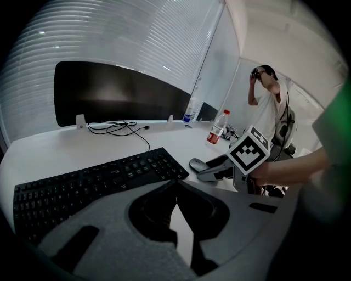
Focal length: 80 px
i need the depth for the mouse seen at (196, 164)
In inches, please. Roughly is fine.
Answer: 11 inches
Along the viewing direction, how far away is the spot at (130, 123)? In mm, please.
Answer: 371 millimetres
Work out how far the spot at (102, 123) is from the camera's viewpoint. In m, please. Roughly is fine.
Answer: 0.30 metres
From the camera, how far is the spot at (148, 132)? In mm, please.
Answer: 382 millimetres
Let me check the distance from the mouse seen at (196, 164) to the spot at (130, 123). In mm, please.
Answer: 349 millimetres
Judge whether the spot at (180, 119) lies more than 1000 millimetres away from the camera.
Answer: Nope
